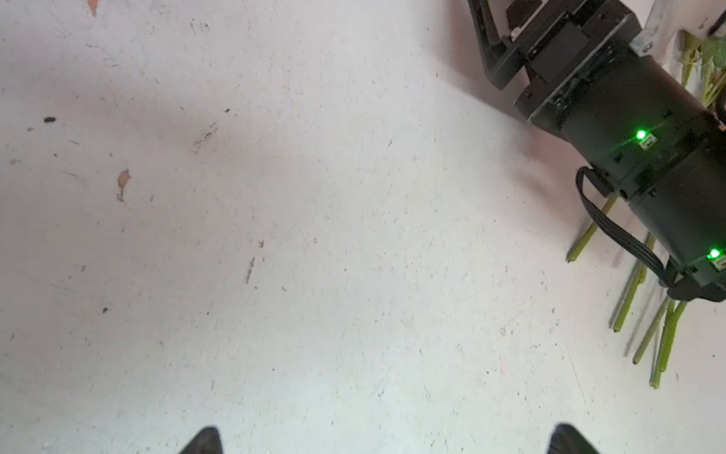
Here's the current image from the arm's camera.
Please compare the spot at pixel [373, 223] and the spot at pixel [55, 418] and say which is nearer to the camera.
the spot at pixel [55, 418]
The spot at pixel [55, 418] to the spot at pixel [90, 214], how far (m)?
0.062 metres
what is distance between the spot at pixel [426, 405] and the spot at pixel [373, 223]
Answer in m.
0.092 metres
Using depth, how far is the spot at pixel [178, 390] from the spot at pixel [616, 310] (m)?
0.325 metres
